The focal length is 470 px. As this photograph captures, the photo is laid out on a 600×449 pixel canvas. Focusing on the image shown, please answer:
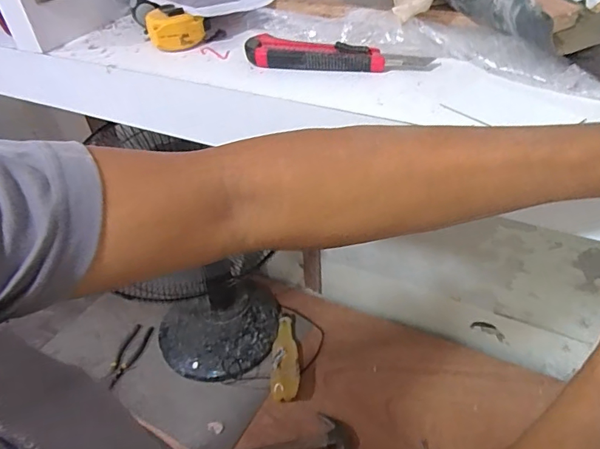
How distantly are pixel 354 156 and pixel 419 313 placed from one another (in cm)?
89.8

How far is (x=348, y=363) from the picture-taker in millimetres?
1070

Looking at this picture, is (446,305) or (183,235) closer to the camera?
(183,235)

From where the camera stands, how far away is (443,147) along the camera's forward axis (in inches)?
11.28

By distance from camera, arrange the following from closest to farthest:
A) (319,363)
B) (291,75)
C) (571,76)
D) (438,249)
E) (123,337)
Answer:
(571,76)
(291,75)
(438,249)
(319,363)
(123,337)

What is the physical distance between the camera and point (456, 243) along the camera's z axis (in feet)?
3.06

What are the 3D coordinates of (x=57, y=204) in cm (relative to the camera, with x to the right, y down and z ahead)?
(-12.4, -1.0, 24.1)

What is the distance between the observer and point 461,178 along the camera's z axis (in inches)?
11.20

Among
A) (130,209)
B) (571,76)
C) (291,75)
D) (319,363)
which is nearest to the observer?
(130,209)

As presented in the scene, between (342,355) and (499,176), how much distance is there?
878 mm

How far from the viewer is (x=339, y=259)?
3.584 feet

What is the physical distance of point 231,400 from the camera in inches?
40.72

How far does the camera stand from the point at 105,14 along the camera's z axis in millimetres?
580

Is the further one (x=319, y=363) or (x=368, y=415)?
(x=319, y=363)

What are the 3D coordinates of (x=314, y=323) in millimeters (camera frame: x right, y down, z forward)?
(35, 247, 1177)

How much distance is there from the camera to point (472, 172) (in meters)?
0.28

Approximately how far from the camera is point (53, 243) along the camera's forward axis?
23.9 cm

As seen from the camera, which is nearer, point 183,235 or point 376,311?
point 183,235

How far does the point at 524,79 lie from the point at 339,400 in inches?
31.07

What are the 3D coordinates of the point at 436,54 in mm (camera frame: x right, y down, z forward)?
(126, -157, 437)

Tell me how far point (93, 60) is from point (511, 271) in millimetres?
797

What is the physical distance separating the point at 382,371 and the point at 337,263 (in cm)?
25.9

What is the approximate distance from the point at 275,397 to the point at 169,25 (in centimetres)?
78.6
